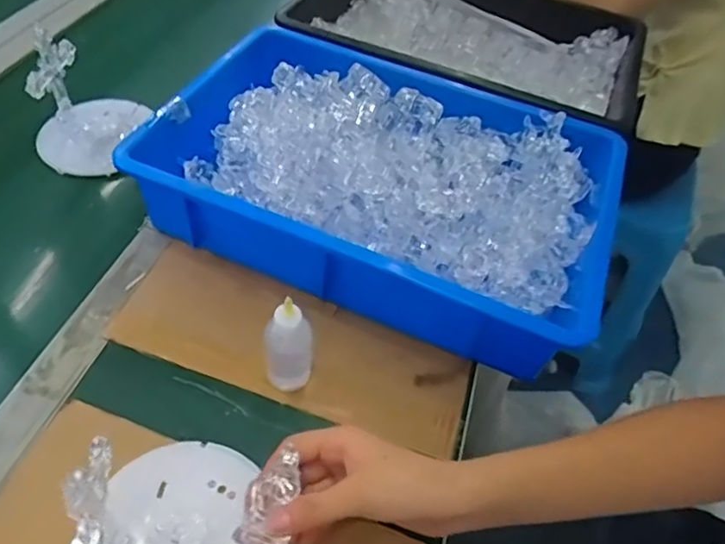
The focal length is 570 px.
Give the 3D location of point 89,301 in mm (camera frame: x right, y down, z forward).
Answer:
(-234, 25, 483)

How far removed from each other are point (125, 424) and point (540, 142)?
0.442 m

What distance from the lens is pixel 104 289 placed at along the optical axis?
1.611ft

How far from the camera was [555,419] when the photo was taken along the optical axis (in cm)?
119.8

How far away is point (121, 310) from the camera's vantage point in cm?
48.0

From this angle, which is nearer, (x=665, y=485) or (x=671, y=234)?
(x=665, y=485)

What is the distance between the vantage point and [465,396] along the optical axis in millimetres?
466

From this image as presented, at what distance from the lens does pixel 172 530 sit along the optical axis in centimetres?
37.9

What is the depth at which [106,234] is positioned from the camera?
856 millimetres

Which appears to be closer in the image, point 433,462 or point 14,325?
point 433,462

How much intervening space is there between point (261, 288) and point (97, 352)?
0.461 feet

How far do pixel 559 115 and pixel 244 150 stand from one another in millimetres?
310

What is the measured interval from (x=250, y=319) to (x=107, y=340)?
11.6 cm

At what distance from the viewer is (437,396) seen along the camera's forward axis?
469 mm

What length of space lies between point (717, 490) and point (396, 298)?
24.6cm

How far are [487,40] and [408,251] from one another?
1.533ft

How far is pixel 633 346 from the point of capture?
1.241m

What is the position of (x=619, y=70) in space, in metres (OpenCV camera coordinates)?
(0.329, -0.259, 0.718)

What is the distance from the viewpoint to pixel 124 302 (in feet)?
1.593

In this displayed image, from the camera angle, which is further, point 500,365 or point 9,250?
point 9,250

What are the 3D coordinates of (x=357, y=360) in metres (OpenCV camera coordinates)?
(-0.004, 0.074, 0.480)

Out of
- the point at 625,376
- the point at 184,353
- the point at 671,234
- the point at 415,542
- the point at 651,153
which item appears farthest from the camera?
the point at 625,376

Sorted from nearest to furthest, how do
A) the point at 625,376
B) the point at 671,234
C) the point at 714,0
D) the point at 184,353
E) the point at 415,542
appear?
the point at 415,542, the point at 184,353, the point at 714,0, the point at 671,234, the point at 625,376
